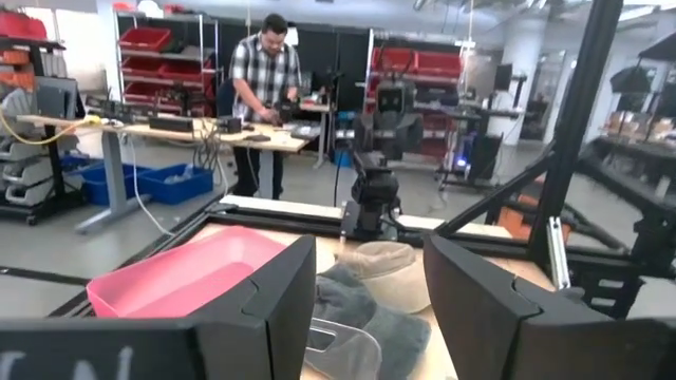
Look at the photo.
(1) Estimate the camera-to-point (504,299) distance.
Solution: 0.06 m
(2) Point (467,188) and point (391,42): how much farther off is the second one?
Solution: 0.80 m
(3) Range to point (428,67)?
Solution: 4.72 m
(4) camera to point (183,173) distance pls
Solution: 3.50 m
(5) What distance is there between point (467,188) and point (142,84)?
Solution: 4.63 m
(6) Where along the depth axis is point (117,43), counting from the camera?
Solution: 4.73 m
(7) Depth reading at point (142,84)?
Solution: 4.83 m
